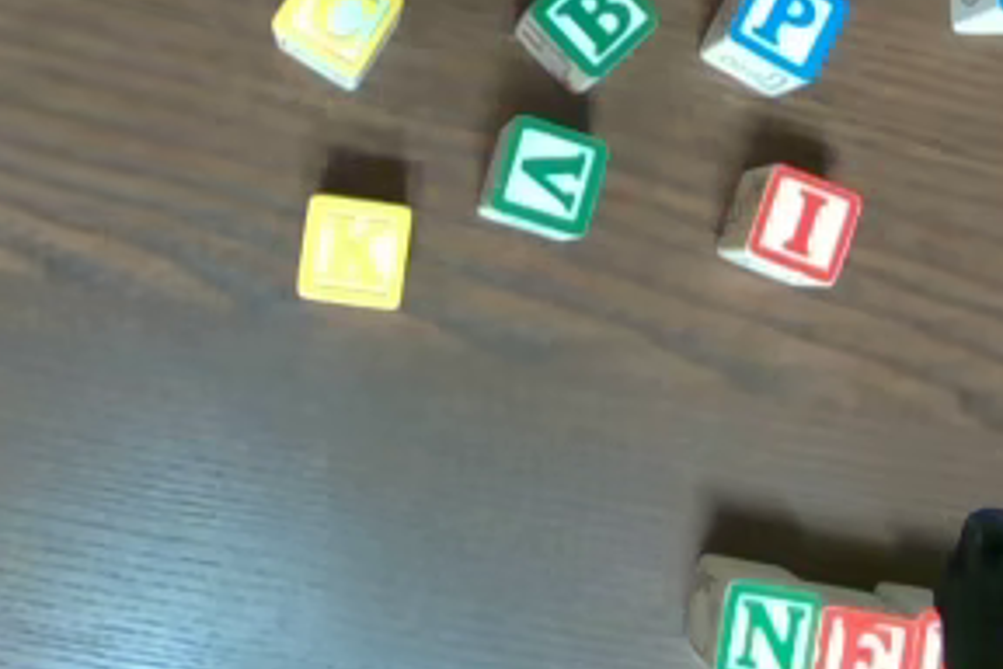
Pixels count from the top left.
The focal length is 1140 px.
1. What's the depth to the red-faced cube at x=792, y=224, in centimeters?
It's about 34.4 cm away.
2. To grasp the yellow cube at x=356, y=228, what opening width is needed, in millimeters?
It's about 29 mm across.
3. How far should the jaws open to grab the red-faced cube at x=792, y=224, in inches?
Best guess: 1.4 in.
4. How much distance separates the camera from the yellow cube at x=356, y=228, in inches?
13.1 in from the camera.
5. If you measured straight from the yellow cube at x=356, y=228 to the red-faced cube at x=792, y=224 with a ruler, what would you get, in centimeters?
Looks like 13.2 cm.
